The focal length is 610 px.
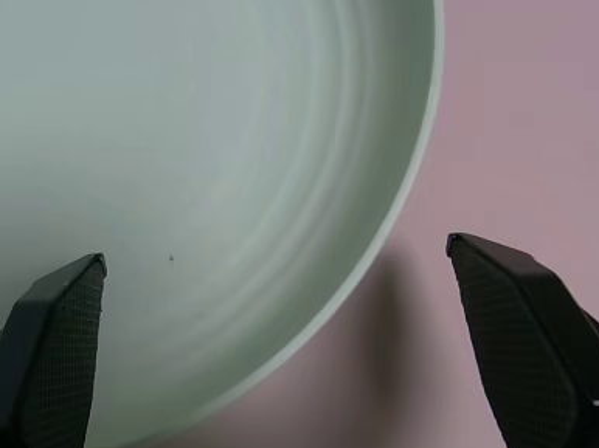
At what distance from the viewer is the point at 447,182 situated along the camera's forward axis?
0.152m

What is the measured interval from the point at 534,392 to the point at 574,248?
0.066 meters

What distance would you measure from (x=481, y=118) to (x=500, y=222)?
2.6cm

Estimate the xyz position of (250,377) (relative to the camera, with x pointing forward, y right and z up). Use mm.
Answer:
(132, -11, -33)

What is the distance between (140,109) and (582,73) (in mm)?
111

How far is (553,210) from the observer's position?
15.1cm

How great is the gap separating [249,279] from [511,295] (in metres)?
0.064

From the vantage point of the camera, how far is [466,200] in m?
0.151

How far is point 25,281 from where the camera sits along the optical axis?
0.470 ft

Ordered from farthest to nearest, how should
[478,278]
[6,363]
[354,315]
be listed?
[354,315] > [478,278] > [6,363]

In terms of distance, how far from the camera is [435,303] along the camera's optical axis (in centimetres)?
14.5

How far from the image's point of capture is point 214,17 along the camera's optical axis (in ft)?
0.528

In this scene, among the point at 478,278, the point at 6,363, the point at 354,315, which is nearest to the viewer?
the point at 6,363

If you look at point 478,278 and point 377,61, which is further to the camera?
point 377,61

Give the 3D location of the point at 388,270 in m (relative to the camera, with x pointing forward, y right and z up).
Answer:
(0.147, 0.021, -0.011)

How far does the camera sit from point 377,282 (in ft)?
0.479

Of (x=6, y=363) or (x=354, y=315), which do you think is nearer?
(x=6, y=363)

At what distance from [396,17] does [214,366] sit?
0.324 ft

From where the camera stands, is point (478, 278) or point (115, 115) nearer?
point (478, 278)

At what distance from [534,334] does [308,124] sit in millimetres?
81

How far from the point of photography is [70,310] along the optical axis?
10.1cm

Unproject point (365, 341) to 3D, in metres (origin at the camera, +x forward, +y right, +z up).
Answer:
(0.143, 0.015, -0.027)

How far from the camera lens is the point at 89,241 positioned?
0.480ft
